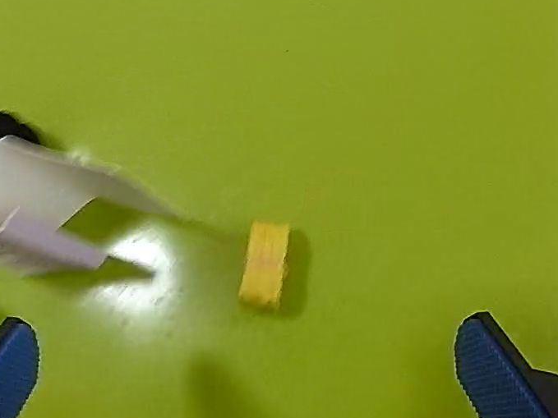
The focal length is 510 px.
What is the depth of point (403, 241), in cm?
16.8
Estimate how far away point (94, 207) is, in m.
0.188
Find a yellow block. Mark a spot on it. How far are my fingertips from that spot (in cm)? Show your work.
Where the fingertips would meet: at (247, 320), depth ≈ 12.9 cm
Yellow block: at (268, 239), depth ≈ 15.6 cm
Forward = object depth - fingertip depth = 15.6 - 12.9 = 2.7 cm
Right of the fingertips ≈ 0.7 cm
Down from the fingertips ≈ -1.9 cm
Straight-line distance = √(forward² + right² + down²) = √(2.7² + 0.7² + (-1.9)²) = 3.4 cm
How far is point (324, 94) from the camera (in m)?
0.189
